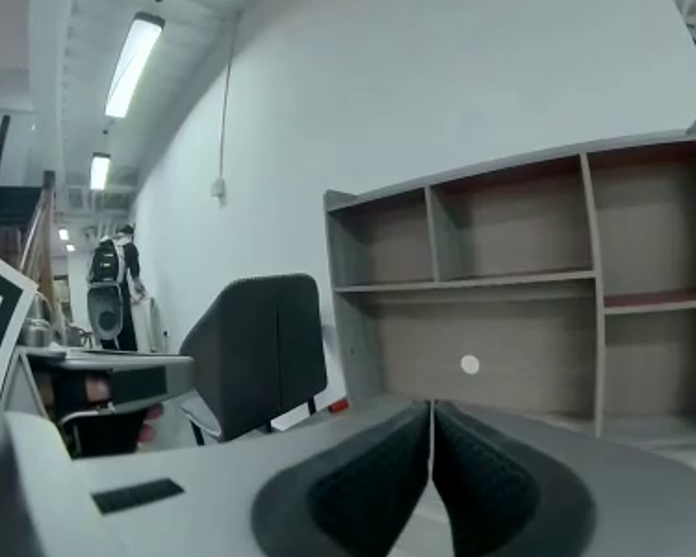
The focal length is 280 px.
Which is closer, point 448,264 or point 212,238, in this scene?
point 448,264

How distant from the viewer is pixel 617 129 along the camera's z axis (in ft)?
1.17

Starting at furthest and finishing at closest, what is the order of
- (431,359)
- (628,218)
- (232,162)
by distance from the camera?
(232,162) → (431,359) → (628,218)

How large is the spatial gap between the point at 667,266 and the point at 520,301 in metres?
0.33

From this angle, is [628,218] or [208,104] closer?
[628,218]

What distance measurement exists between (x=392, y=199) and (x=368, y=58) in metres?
0.57

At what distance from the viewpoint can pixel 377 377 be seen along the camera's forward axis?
857 mm

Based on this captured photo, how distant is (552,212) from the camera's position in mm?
475

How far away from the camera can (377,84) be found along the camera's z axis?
781 millimetres

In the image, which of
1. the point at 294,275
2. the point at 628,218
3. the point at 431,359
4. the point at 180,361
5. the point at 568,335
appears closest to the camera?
the point at 180,361

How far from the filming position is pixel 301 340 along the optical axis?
2.822 ft

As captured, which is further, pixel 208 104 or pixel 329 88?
pixel 208 104

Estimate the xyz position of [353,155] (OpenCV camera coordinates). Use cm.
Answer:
(0.5, -39.2, 86.3)

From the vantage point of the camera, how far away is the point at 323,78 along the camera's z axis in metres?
0.95

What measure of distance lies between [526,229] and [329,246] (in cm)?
49.5

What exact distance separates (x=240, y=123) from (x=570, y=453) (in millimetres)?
1753

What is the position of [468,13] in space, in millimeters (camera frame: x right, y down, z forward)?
(282, -748, 548)

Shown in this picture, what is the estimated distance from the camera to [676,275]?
0.992 ft

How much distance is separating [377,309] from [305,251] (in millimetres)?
383

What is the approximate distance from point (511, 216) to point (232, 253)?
1.36 metres

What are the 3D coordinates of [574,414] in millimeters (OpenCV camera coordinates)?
(485, 324, 460)

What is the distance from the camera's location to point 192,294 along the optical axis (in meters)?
2.04

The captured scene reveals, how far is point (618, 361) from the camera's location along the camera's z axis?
39.4cm
